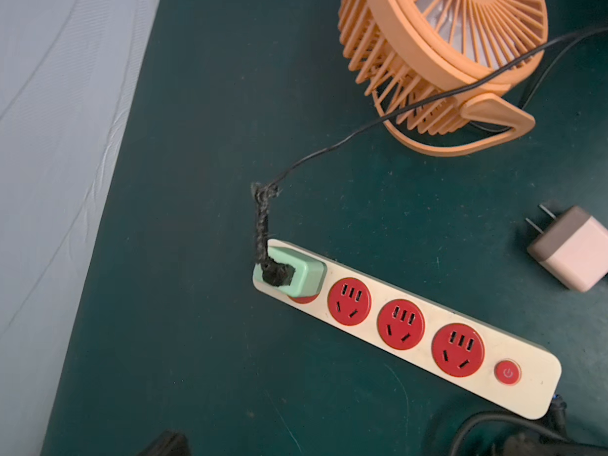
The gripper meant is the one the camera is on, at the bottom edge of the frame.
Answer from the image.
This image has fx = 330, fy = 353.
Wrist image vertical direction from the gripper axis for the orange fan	up
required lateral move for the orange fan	right
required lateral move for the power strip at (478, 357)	right
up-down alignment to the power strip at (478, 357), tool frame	down: 7 cm
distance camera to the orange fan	18 cm
